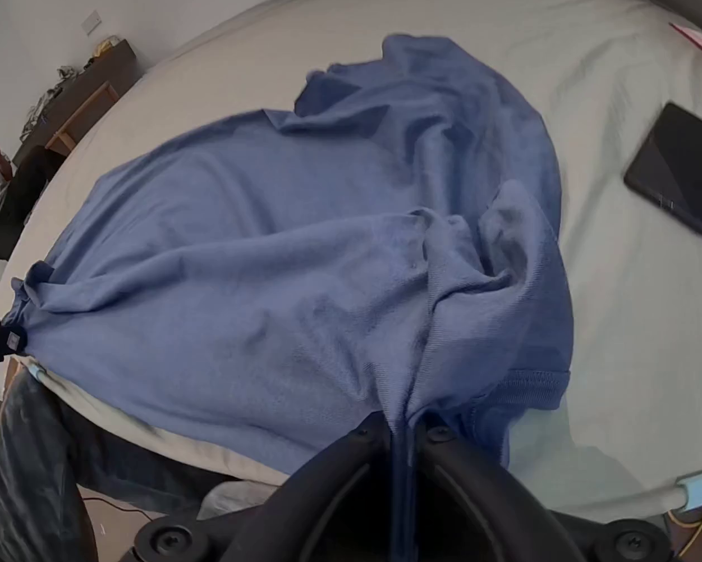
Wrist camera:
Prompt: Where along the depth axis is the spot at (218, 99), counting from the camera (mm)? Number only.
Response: 426

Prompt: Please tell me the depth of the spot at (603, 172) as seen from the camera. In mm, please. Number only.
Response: 164

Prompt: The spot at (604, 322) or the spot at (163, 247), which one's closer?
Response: spot at (604, 322)

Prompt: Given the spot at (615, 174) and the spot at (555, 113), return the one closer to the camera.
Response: spot at (615, 174)

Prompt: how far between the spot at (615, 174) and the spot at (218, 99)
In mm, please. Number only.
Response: 520

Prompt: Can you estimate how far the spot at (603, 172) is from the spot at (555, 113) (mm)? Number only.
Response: 76

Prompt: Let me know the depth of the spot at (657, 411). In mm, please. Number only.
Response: 95

